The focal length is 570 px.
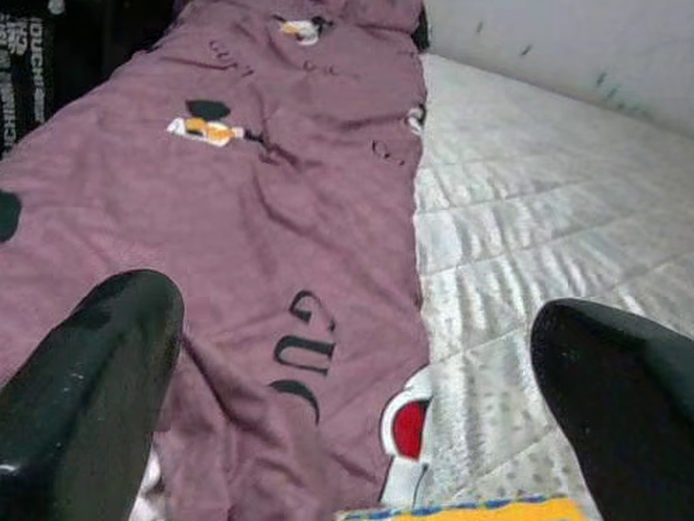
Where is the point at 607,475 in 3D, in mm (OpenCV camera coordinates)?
(37, 31, 82)

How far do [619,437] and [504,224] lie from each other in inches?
26.33

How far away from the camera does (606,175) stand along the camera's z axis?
3.245ft

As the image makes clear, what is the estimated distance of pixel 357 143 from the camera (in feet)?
2.392

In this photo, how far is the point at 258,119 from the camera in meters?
0.718

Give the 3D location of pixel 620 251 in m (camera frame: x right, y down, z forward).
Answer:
(0.359, -0.012, 0.761)

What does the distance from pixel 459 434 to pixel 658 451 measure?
0.375m

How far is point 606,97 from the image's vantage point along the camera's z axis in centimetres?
138.4

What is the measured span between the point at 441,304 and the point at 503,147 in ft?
1.629

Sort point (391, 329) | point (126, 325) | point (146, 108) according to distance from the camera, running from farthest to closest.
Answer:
point (146, 108) → point (391, 329) → point (126, 325)

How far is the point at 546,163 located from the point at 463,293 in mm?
471

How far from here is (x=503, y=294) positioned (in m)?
0.593

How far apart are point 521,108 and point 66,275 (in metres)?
0.996

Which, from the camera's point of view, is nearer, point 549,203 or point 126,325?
point 126,325

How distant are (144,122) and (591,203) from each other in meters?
0.638

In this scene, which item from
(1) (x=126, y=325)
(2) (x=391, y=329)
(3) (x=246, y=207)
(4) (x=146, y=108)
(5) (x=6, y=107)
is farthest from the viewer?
(5) (x=6, y=107)

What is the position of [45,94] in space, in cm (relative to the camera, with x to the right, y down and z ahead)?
(-58.3, -32.0, 108.3)

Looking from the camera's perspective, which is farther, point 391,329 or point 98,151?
point 98,151

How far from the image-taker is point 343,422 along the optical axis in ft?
1.228

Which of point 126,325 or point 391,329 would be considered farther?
point 391,329

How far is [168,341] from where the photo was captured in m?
0.095

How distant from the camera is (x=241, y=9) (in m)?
1.028

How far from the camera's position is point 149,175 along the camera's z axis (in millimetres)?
558
